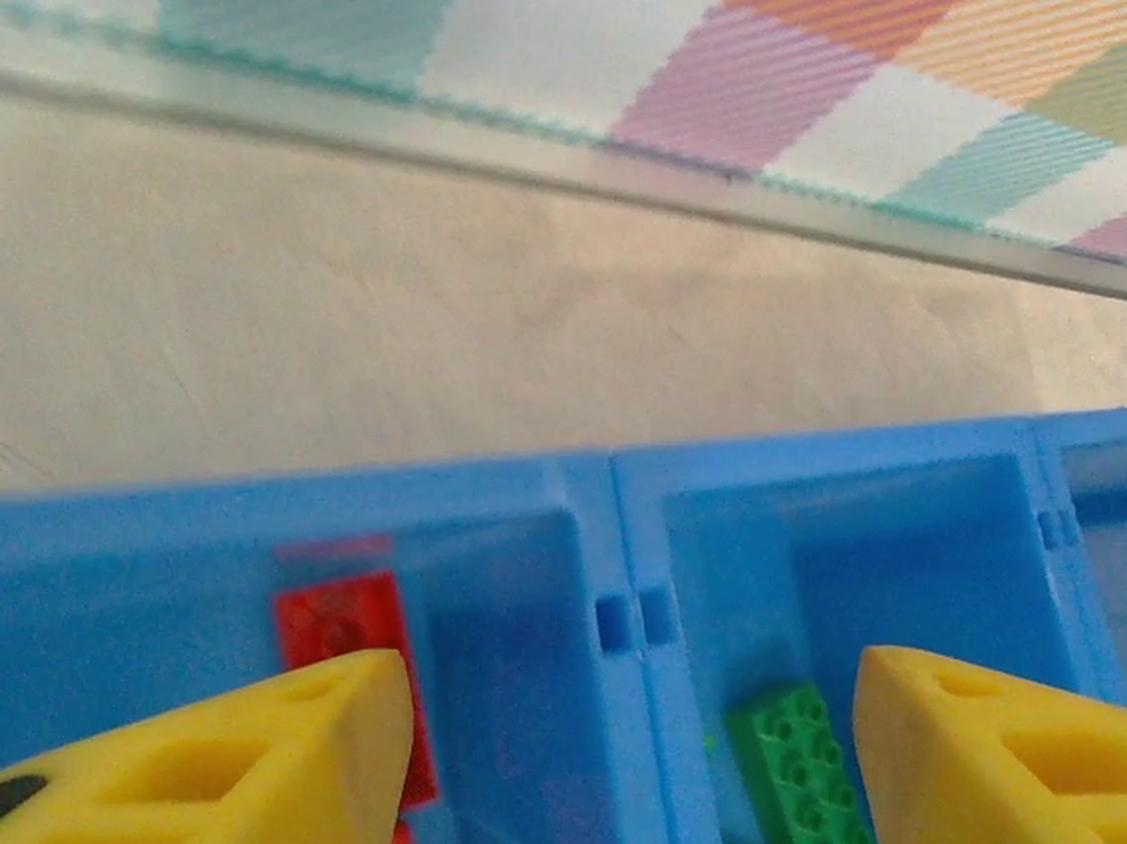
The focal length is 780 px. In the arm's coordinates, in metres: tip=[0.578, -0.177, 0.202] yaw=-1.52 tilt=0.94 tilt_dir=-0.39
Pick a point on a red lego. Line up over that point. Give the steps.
Red lego: at (342, 616)
Where the gripper would land: (340, 693)
Offset right in the picture ≈ -0.006 m
Offset up in the picture ≈ 0.020 m
Picture right, in the arm's axes = (cos(yaw), sin(yaw)) = (cos(-1.52), sin(-1.52)) = (0.051, -0.999)
Picture up, in the arm's axes = (-sin(yaw), cos(yaw)) = (0.999, 0.051)
Move = offset right × picture right + offset up × picture up = -0.006 × (0.051, -0.999) + 0.020 × (0.999, 0.051) = (0.020, 0.007) m
Target = tip + move = (0.578, -0.177) + (0.020, 0.007) = (0.598, -0.170) m
Length of the move = √(0.020² + 0.007²) = 0.021 m
Lined up before moving (within 0.02 m)? 0.021 ≥ 0.02, so no
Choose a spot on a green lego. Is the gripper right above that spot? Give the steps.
Green lego: at (788, 751)
Where the gripper would land: (340, 693)
Offset right in the picture ≈ 0.155 m
Offset up in the picture ≈ -0.021 m
Picture right, in the arm's axes = (cos(yaw), sin(yaw)) = (cos(-1.52), sin(-1.52)) = (0.051, -0.999)
Picture up, in the arm's axes = (-sin(yaw), cos(yaw)) = (0.999, 0.051)
Move = offset right × picture right + offset up × picture up = 0.155 × (0.051, -0.999) + (-0.021) × (0.999, 0.051) = (-0.013, -0.156) m
Target = tip + move = (0.578, -0.177) + (-0.013, -0.156) = (0.565, -0.333) m
Length of the move = √((-0.013)² + (-0.156)²) = 0.157 m
Lined up (within 0.02 m)? 0.157 ≥ 0.02, so no
